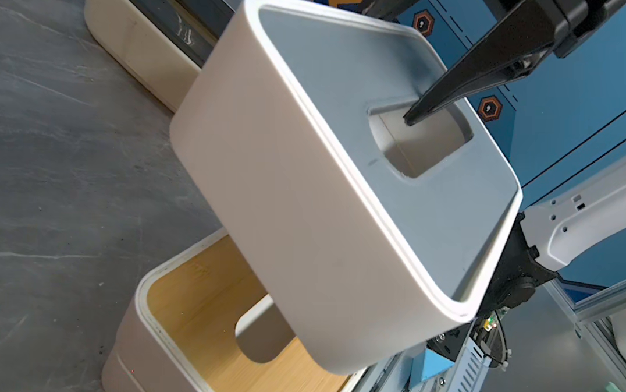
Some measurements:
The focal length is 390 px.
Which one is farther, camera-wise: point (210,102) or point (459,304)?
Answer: Point (210,102).
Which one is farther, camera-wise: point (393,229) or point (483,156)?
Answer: Point (483,156).
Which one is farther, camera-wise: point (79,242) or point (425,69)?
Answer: Point (79,242).
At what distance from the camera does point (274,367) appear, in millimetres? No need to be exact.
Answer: 220 millimeters.
